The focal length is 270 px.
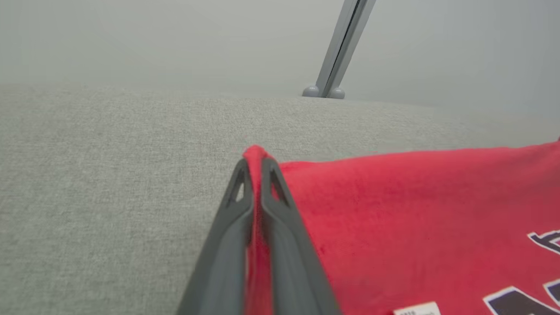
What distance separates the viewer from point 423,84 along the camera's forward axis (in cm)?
70.1

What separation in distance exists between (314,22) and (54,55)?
0.528 m

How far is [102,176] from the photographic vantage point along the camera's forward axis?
0.573 ft

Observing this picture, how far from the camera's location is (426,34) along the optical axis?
1.991 feet

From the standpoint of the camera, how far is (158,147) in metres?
0.208

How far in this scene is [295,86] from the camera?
25.00 inches

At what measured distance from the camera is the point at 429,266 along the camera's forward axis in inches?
6.82

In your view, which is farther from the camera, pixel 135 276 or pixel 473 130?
pixel 473 130

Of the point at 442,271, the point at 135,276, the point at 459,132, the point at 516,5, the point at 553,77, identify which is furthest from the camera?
the point at 553,77

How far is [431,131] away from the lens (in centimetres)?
31.5

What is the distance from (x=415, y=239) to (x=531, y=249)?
10.0cm

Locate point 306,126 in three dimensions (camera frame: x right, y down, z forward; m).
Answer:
(0.027, -0.032, 0.278)

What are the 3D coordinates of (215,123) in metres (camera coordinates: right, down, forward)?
(-0.061, -0.032, 0.250)

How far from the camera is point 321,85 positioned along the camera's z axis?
64.6 centimetres

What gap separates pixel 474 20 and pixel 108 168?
0.768m

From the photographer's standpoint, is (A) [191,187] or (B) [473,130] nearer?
(A) [191,187]

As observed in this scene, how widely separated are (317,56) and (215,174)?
0.480m

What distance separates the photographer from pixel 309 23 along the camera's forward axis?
53.9 cm

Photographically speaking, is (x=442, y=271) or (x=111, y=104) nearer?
(x=442, y=271)

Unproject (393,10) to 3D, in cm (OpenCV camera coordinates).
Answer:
(23.9, -30.9, 55.9)

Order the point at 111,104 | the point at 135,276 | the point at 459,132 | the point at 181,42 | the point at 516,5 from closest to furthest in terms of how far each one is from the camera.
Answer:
the point at 135,276, the point at 111,104, the point at 459,132, the point at 181,42, the point at 516,5

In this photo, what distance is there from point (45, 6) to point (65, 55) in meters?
0.094

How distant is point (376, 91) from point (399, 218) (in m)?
0.576
